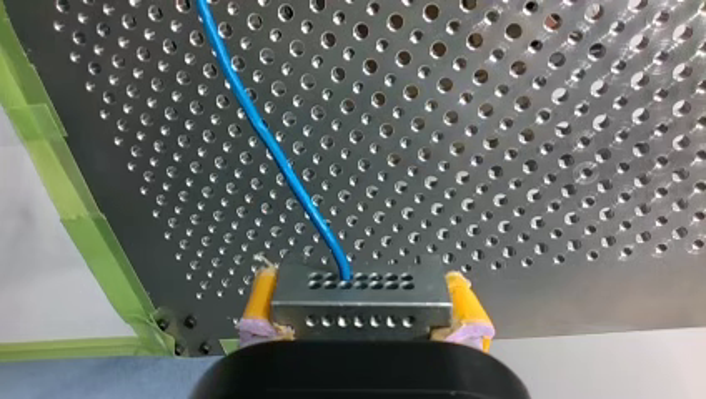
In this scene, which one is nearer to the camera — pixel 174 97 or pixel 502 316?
pixel 174 97

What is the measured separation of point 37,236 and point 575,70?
0.43 m

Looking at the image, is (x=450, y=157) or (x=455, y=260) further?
(x=455, y=260)

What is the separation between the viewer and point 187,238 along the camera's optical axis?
1.283ft

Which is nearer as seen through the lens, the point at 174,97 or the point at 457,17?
the point at 457,17

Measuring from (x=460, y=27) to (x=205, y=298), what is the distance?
291 mm

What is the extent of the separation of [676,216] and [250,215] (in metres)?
0.28

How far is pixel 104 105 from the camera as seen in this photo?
34.5cm

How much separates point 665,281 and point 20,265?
51.8 centimetres

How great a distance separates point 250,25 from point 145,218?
0.588ft

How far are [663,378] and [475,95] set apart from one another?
0.26 meters

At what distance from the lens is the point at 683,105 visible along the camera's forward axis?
27.6 centimetres

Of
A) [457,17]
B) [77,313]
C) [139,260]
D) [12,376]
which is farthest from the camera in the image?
[12,376]

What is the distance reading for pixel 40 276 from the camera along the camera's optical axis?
0.46 meters

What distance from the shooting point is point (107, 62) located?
12.92 inches

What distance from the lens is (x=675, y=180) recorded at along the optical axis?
0.959ft

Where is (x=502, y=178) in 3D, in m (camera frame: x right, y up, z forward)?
(0.092, 0.022, 0.313)

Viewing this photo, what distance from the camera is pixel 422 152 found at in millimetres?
319

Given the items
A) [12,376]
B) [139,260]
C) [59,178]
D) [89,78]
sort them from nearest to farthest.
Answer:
[89,78] → [59,178] → [139,260] → [12,376]

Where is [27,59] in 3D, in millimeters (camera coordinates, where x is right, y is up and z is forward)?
(-221, 105, 339)

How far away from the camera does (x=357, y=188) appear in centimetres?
33.8

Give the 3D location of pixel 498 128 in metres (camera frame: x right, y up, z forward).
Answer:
(0.085, 0.050, 0.298)

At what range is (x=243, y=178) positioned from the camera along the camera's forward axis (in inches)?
13.87
